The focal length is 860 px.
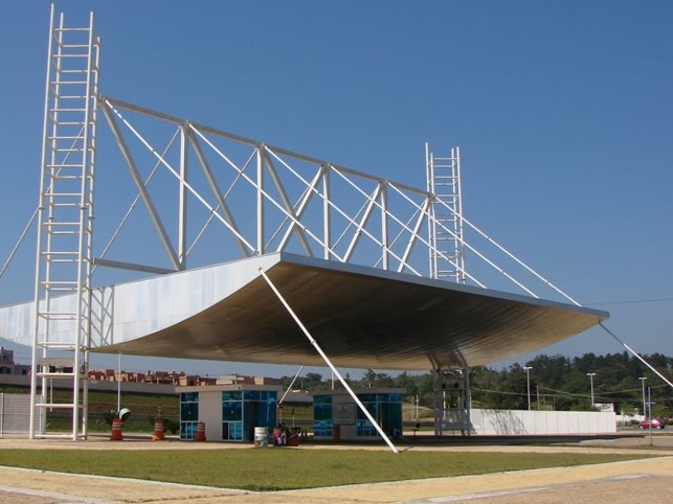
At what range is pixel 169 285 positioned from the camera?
37260 millimetres

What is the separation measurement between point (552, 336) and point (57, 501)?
4537 centimetres

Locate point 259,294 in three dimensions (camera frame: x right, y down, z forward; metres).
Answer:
(-3.10, 1.70, 34.54)

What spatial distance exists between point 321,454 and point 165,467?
358 inches

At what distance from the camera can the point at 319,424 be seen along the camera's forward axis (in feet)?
166

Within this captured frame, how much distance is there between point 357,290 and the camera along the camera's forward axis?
36948 mm

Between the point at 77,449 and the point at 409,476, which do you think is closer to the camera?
the point at 409,476

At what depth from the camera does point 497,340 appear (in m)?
54.2

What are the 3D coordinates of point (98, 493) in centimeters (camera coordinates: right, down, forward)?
(-407, 413, 1467)

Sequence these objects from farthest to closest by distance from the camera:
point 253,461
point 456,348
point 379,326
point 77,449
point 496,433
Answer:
point 496,433 → point 456,348 → point 379,326 → point 77,449 → point 253,461

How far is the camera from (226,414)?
43.7 metres

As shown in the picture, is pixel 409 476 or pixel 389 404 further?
pixel 389 404

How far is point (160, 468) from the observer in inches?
801

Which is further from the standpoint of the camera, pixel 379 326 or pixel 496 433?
pixel 496 433

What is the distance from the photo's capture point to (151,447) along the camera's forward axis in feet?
109

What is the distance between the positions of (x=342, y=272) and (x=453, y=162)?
112 feet

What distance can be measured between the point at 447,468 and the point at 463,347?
110 feet

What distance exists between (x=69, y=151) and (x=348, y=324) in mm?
16231

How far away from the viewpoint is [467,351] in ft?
189

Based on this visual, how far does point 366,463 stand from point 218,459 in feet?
14.2

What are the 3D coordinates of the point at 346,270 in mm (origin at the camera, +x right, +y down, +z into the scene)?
(406, 716, 33764)

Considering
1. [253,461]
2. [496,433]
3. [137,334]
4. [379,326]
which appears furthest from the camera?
[496,433]

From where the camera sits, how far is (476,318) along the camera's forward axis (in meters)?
46.0
